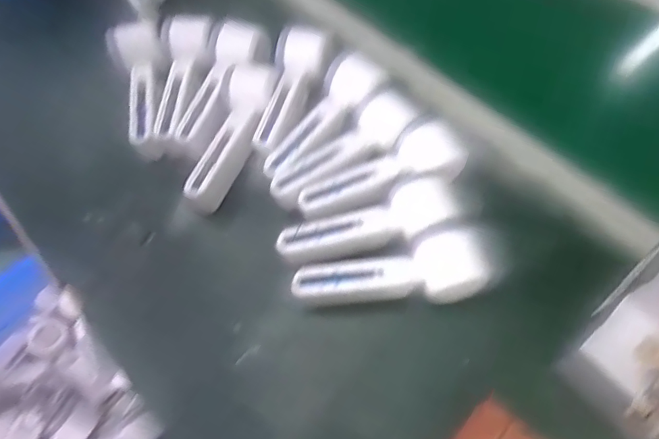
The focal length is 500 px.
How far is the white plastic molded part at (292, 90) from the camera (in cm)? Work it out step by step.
Endpoints: (300, 26), (267, 155)
Real span ≈ 14.0 cm
Apparent span = √((300 − 267)² + (155 − 26)²) = 133 px
Depth = focal length × real span ÷ apparent span = 500 × 14.0 ÷ 133 = 52.6 cm
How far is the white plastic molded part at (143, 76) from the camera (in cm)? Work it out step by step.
Endpoints: (127, 23), (158, 154)
Real span ≈ 14.4 cm
Apparent span = √((158 − 127)² + (154 − 23)²) = 135 px
Depth = focal length × real span ÷ apparent span = 500 × 14.4 ÷ 135 = 53.3 cm
